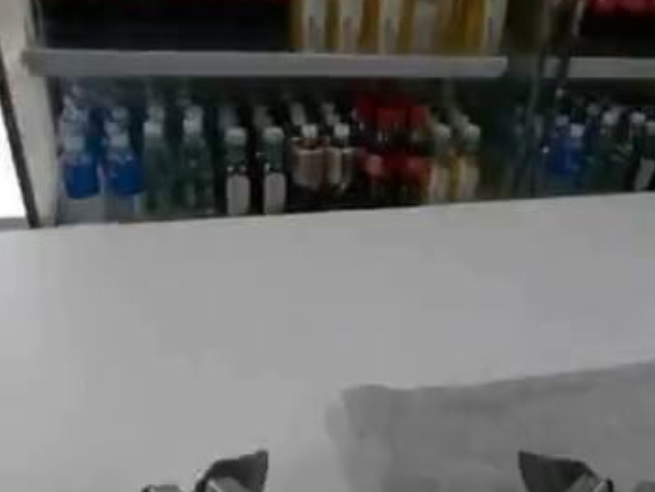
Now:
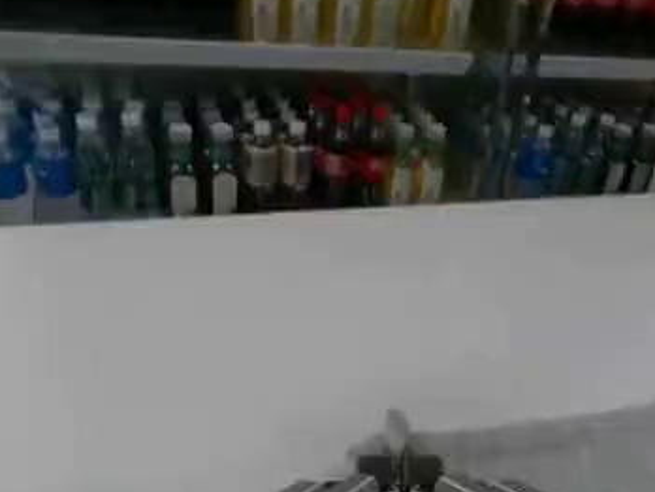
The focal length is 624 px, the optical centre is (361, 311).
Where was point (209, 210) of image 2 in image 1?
[261, 207]
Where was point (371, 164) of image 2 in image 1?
[409, 163]
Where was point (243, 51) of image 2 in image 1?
[293, 61]
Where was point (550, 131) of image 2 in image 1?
[581, 129]
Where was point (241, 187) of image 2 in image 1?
[290, 186]
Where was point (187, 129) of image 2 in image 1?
[242, 133]
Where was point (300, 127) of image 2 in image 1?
[344, 130]
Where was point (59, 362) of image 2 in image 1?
[190, 325]
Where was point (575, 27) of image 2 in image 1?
[605, 30]
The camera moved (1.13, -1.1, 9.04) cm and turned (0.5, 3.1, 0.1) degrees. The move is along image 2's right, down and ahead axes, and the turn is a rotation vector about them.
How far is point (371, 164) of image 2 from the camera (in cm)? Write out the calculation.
Same point in image 1: (409, 163)
Lens distortion: small
With the camera's turn undone = (409, 163) rotated by (-0.5, -3.1, -0.1) degrees = (375, 169)
Shift in y = 169 - 164 = 5 px, too small to triangulate
Estimated depth ≈ 123.1 cm
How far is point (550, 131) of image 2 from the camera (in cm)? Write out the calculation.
Same point in image 1: (581, 129)
Lens distortion: small
With the camera's turn undone = (581, 129) rotated by (-0.5, -3.1, -0.1) degrees = (543, 138)
Shift in x = 543 - 550 = -7 px, too small to triangulate
Estimated depth ≈ 134.5 cm
